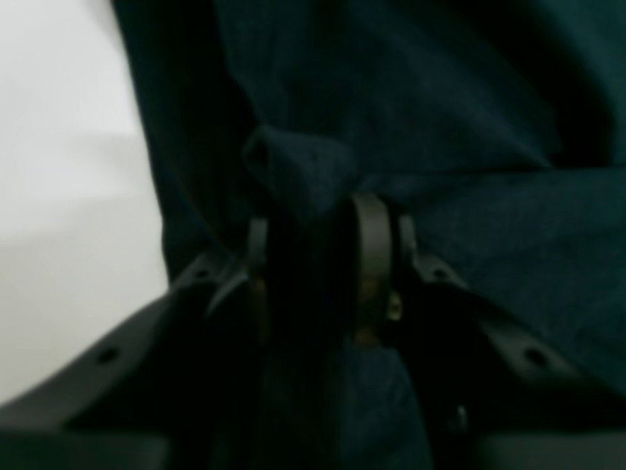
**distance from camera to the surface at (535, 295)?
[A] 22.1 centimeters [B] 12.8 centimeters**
B

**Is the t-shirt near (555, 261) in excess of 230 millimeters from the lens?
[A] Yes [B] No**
B

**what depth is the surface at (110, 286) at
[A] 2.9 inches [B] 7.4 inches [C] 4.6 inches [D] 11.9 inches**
C

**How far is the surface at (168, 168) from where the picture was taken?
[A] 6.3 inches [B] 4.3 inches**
B

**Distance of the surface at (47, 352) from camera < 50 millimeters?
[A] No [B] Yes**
A

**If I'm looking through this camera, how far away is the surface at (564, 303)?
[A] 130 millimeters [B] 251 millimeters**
A

